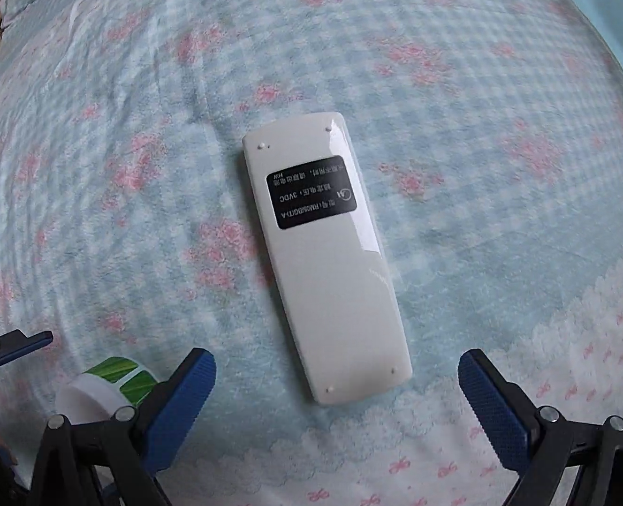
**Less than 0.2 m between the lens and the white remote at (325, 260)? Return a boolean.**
True

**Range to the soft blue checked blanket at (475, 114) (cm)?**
14.2 cm

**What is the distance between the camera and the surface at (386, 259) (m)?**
0.145 m

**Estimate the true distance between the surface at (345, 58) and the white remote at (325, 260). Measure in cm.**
12.5 cm

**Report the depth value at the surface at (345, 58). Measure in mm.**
148 mm

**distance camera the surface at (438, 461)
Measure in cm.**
13.7 cm

